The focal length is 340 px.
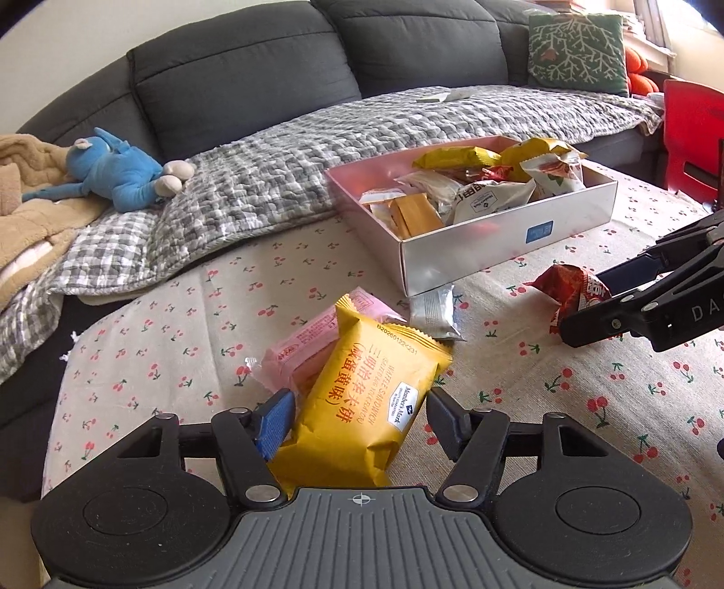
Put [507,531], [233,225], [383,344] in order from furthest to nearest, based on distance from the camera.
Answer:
1. [233,225]
2. [383,344]
3. [507,531]

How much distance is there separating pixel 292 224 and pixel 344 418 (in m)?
0.283

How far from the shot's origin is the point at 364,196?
0.324m

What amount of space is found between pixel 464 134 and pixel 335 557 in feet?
1.623

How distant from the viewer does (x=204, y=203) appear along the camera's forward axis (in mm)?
378

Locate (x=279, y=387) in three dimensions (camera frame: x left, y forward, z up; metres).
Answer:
(0.047, 0.186, -0.042)

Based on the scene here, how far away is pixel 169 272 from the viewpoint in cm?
33.4

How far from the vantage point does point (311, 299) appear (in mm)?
272

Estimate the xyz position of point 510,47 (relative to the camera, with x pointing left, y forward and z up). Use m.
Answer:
(-0.532, 0.849, 0.959)

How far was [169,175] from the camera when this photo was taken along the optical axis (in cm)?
50.0

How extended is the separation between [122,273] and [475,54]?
1138 mm

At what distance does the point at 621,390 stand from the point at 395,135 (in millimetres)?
402

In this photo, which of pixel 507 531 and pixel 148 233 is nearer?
pixel 507 531

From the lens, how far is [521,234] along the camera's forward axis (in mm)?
239

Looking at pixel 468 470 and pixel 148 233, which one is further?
pixel 148 233

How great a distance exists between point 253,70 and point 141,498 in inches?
36.40

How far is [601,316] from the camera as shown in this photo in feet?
0.461

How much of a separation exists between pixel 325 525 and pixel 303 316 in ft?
0.692

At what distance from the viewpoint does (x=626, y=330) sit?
12.5 cm

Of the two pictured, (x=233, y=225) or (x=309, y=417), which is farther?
(x=233, y=225)

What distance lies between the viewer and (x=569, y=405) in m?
0.153

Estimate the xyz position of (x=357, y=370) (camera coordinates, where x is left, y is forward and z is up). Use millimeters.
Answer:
(2, 145, -25)

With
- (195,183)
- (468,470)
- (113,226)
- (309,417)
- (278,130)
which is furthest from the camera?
(278,130)
